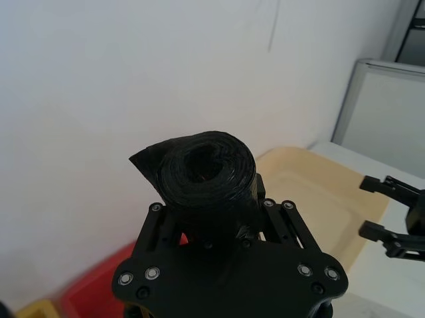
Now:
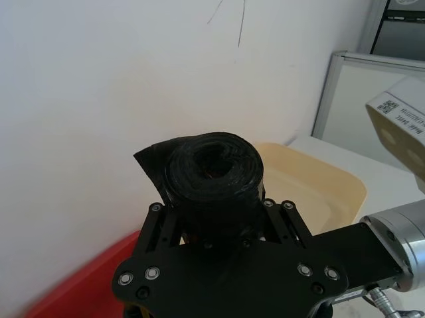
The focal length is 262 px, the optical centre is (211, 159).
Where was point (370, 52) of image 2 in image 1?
[395, 60]
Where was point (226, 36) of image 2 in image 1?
[257, 41]
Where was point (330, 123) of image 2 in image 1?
[351, 130]
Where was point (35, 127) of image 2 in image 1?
[86, 119]
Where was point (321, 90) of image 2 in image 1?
[343, 97]
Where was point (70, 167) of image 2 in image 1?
[111, 158]
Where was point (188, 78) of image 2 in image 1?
[220, 80]
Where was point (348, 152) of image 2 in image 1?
[368, 159]
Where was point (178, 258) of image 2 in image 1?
on the gripper
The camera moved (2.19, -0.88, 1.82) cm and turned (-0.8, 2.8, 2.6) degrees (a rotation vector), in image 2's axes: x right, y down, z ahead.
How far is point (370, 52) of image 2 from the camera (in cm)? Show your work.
Same point in image 1: (395, 60)
Lens distortion: small
Without the rotation = (395, 60) rotated by (0.8, -2.8, -2.6) degrees = (373, 51)
Shift in x = 373 - 370 = 3 px, too small to triangulate
Depth by eye: about 97.9 cm
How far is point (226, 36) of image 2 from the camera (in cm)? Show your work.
Same point in image 1: (257, 41)
Lens distortion: small
Without the rotation = (257, 41) rotated by (0.8, -2.8, -2.6) degrees = (239, 36)
Shift in x = 239 - 226 = 13 px
Pixels from centre = 239 - 211 = 28 px
Depth = (focal length * move right - pixels from centre * move ahead) / shift = (262 * 2.19 - 28 * 1.82) / 13 = (573.78 - 50.96) / 13 = 522.82 / 13 = 40.2 cm
